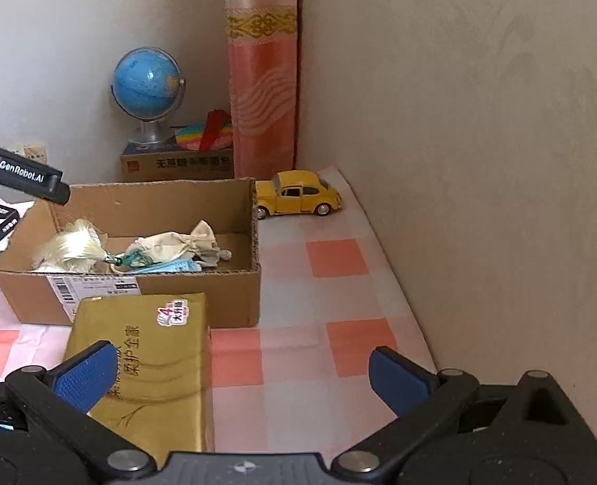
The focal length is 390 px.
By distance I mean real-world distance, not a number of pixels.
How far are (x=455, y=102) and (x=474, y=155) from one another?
0.149 feet

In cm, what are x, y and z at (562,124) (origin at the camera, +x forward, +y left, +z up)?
(16.0, -13.7, 6.0)

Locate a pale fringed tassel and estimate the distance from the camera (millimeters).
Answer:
(73, 247), 293 millimeters

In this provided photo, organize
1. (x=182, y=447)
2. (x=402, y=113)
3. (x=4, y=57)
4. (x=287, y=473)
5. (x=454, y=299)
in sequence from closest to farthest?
1. (x=287, y=473)
2. (x=182, y=447)
3. (x=454, y=299)
4. (x=402, y=113)
5. (x=4, y=57)

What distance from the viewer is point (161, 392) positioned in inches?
7.75

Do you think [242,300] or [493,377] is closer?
[493,377]

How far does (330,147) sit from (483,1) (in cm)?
42.0

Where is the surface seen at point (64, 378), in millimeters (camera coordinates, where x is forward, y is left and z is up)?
(88, 62, -37)

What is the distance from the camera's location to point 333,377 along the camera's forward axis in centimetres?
28.3

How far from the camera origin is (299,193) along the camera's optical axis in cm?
44.3

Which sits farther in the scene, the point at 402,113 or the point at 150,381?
the point at 402,113

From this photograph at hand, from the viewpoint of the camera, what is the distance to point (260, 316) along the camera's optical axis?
328 millimetres

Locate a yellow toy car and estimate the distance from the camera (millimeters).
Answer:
[297,198], 445 millimeters

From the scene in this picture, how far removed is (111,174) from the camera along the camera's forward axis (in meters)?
1.261

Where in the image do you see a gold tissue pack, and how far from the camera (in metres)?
[153, 359], 0.214 metres

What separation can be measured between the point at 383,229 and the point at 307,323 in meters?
0.149

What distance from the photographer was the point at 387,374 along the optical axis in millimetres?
120

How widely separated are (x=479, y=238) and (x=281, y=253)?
209 millimetres

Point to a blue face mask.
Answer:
[173,267]

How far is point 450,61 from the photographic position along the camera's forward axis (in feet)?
0.843

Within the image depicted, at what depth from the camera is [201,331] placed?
0.783 ft
